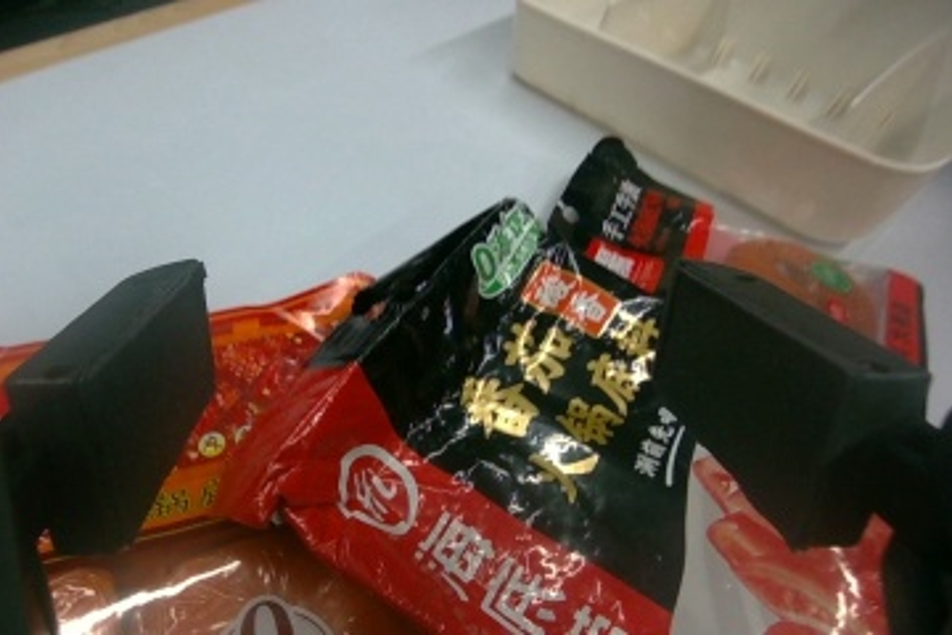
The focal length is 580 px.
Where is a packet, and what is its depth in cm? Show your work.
Pixel: (466, 453)
Opposite edges: (331, 334), (684, 537)
Apparent span = √((684 − 331)² + (537 − 334)²) = 407 px
Physical span ≈ 11.3 cm
Distance = focal length × physical span ÷ apparent span = 580 × 11.3 ÷ 407 = 16.1 cm
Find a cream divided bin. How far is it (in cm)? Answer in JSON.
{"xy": [786, 96], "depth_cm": 35.0}
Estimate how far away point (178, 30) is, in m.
0.380
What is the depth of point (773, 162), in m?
0.259
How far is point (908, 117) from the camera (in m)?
0.298
